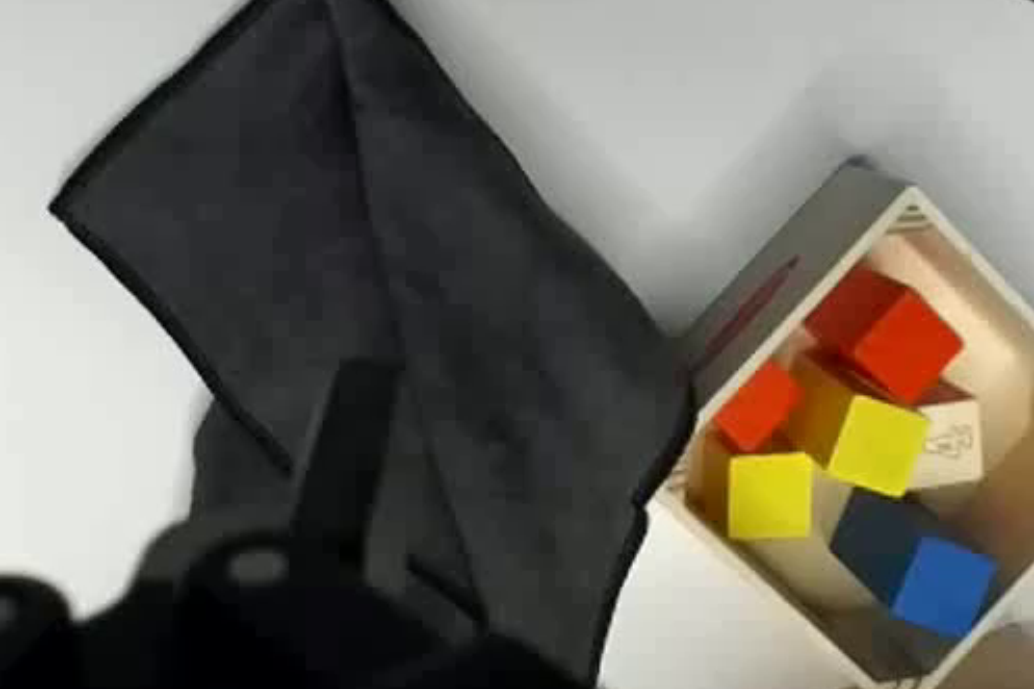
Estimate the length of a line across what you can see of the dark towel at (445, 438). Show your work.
Physical span ≈ 24.5 cm
Edges: (156, 90), (604, 630)
Span in pixels = √((604 − 156)² + (630 − 90)²) = 702 px
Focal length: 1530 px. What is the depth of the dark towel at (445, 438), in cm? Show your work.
Depth = focal length × physical span ÷ span in pixels = 1530 × 24.5 ÷ 702 = 53.4 cm
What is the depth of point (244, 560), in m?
0.115
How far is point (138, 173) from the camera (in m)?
0.509
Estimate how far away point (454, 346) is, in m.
0.506
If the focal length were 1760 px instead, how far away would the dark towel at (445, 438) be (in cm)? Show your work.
Depth = focal length × physical span ÷ span in pixels = 1760 × 24.5 ÷ 702 = 61.4 cm
